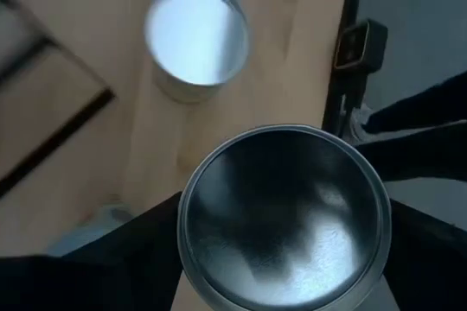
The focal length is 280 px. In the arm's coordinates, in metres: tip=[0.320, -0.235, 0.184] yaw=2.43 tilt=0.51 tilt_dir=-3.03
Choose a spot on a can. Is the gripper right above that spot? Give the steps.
Can: at (196, 28)
Where the gripper would land: (283, 206)
Error right in the picture ≈ -0.021 m
Error up in the picture ≈ 0.103 m
Picture right, in the arm's axes = (cos(yaw), sin(yaw)) = (cos(2.43), sin(2.43)) = (-0.757, 0.653)
Picture up, in the arm's axes = (-sin(yaw), cos(yaw)) = (-0.653, -0.757)
Move = error right × picture right + error up × picture up = -0.021 × (-0.757, 0.653) + 0.103 × (-0.653, -0.757) = (-0.051, -0.092) m
Goal = tip + move = (0.320, -0.235) + (-0.051, -0.092) = (0.269, -0.327) m
Distance to move = √((-0.051)² + (-0.092)²) = 0.105 m
Lined up (within 0.02 m)? 0.105 ≥ 0.02, so no
